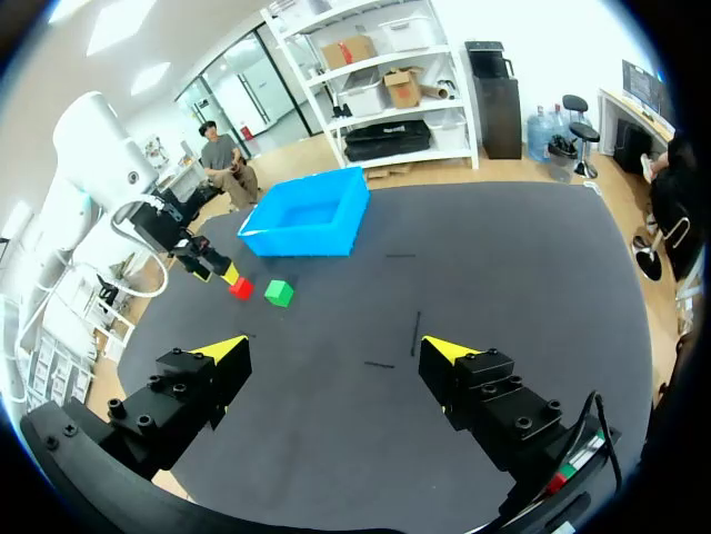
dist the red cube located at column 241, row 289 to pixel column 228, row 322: 68 millimeters
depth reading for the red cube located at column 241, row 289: 401 millimeters
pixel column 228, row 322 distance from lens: 392 millimeters
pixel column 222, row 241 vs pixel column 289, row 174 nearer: pixel column 222, row 241
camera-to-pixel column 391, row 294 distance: 309 millimeters
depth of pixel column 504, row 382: 61 millimeters
